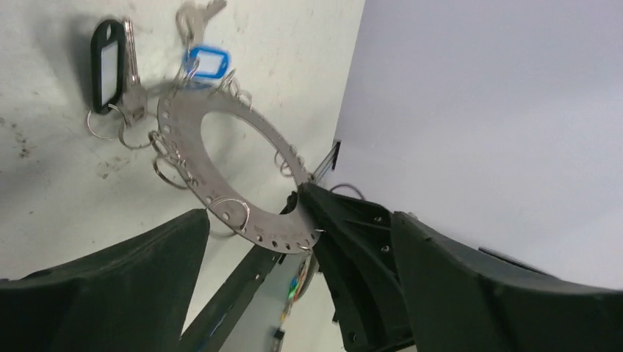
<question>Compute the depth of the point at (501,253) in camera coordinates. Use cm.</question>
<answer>~88.6 cm</answer>
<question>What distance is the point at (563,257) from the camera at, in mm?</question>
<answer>~830 mm</answer>
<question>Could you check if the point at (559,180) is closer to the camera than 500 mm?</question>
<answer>No</answer>
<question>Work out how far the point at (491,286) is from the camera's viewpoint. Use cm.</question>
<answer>~6.6 cm</answer>
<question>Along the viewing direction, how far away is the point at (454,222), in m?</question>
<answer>~0.884 m</answer>
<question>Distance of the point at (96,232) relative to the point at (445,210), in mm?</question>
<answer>~858 mm</answer>
